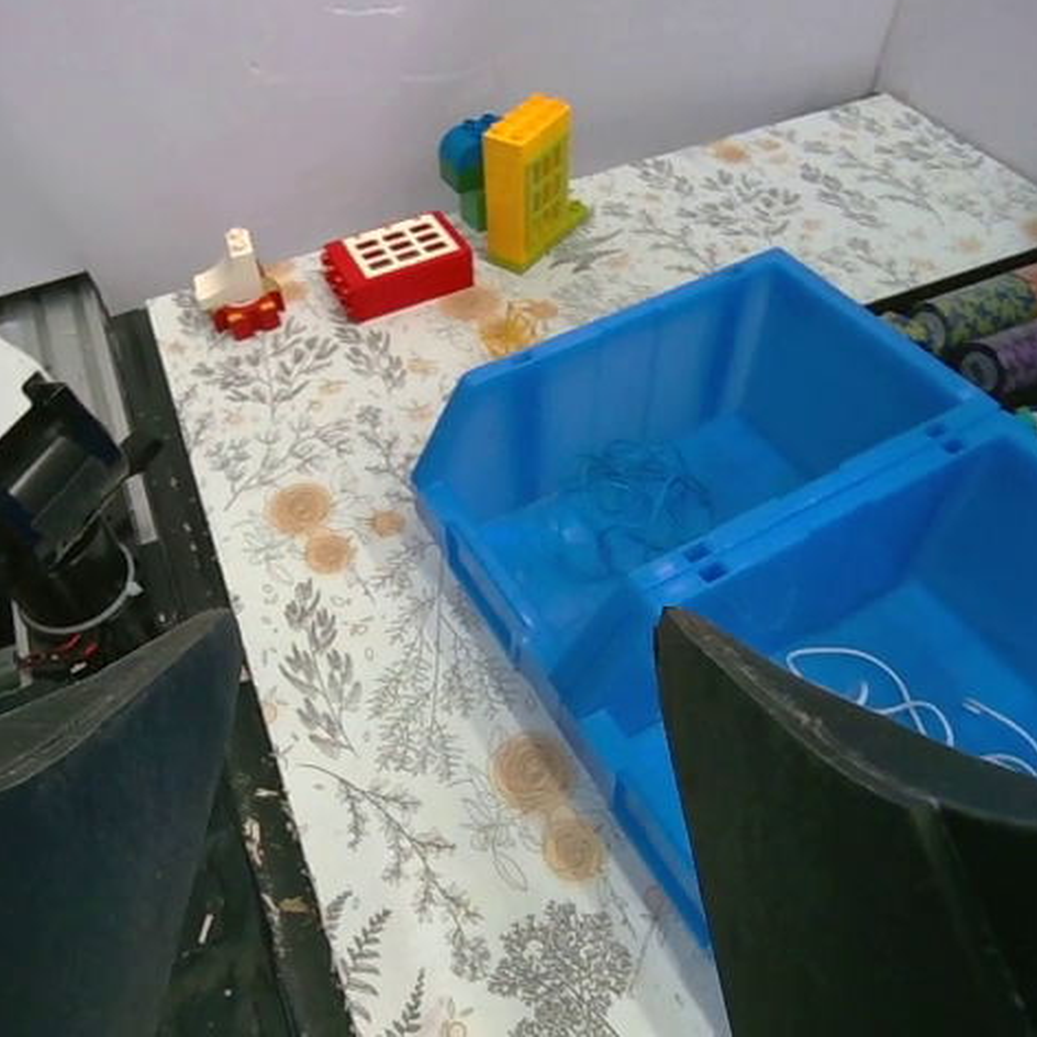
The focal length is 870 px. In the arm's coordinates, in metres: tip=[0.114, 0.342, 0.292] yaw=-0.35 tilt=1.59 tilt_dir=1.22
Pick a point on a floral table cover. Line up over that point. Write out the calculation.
Floral table cover: at (488, 904)
Going straight down, the gripper lands at: (494, 998)
Error right in the image ≈ -0.002 m
Error up in the image ≈ 0.038 m
Image right, in the arm's axes = (cos(yaw), sin(yaw)) = (cos(-0.35), sin(-0.35)) = (0.939, -0.343)
Image up, in the arm's axes = (-sin(yaw), cos(yaw)) = (0.343, 0.939)
Move = error right × image right + error up × image up = -0.002 × (0.939, -0.343) + 0.038 × (0.343, 0.939) = (0.011, 0.036) m
Target = tip + move = (0.114, 0.342) + (0.011, 0.036) = (0.125, 0.378) m
Distance to move = √(0.011² + 0.036²) = 0.038 m
Lined up before moving (within 0.02 m)? 0.038 ≥ 0.02, so no
